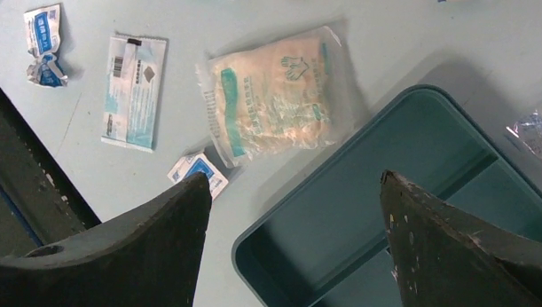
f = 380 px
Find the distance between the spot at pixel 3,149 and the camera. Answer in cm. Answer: Around 42.1 cm.
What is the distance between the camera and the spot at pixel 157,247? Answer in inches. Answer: About 3.8 in from the camera.
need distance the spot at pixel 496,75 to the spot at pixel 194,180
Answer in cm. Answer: About 24.1 cm apart.
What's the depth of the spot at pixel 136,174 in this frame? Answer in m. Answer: Roughly 0.375 m.
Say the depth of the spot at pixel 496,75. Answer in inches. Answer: About 10.5 in from the camera.
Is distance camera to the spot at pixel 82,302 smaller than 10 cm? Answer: yes
